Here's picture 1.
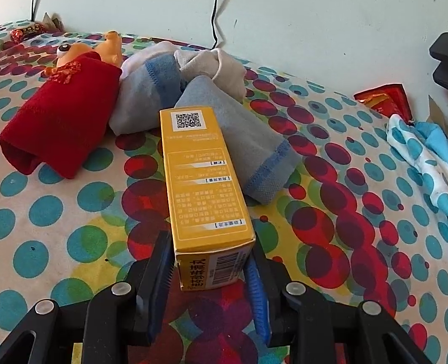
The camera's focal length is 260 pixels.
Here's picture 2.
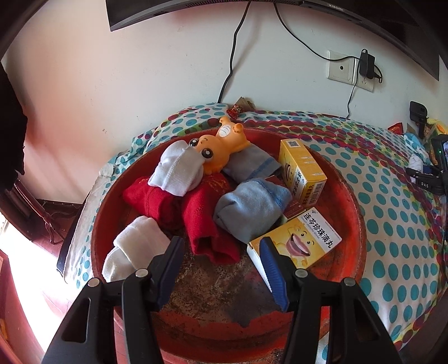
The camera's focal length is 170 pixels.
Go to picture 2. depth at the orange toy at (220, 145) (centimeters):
19.9
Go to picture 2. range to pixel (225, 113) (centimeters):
36.4
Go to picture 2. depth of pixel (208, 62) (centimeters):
33.4
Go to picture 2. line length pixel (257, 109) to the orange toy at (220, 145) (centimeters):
30.0
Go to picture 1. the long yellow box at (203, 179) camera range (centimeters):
10.7
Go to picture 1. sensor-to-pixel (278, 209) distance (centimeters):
16.8
